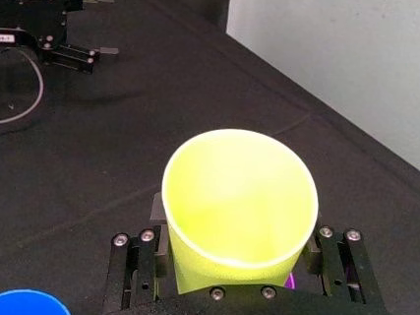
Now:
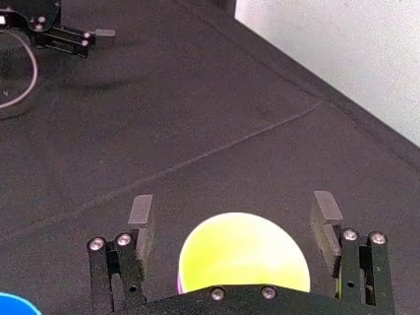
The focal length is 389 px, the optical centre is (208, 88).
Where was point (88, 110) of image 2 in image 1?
[90, 123]
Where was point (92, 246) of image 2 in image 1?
[117, 242]
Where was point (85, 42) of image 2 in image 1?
[90, 60]
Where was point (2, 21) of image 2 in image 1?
[12, 39]
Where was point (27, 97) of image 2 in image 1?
[33, 111]
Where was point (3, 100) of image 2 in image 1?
[10, 114]
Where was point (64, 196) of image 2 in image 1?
[71, 204]
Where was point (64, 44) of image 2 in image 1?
[70, 61]
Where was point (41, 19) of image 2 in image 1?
[49, 38]
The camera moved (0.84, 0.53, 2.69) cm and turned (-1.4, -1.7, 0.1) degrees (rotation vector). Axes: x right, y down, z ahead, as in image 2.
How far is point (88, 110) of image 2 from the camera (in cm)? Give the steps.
Match in image 1: (90, 123)
Lens distortion: small
Corrected for the turn = (90, 123) rotated by (1.4, 1.7, -0.1) degrees = (103, 113)
Disparity in x = 103 - 88 = 15 px
Pixels from centre = 103 - 208 = -105 px
Depth = (focal length * move right - pixels from centre * move ahead) / disparity = (389 * 0.84 - (-105) * 2.69) / 15 = (326.76 - (-282.45)) / 15 = 609.21 / 15 = 40.6 cm
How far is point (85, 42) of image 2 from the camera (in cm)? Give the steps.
Match in image 1: (90, 60)
Lens distortion: small
Corrected for the turn = (90, 60) rotated by (1.4, 1.7, -0.1) degrees = (102, 51)
Disparity in x = 102 - 85 = 17 px
Pixels from centre = 102 - 208 = -106 px
Depth = (focal length * move right - pixels from centre * move ahead) / disparity = (389 * 0.84 - (-106) * 2.69) / 17 = (326.76 - (-285.14)) / 17 = 611.9 / 17 = 36.0 cm
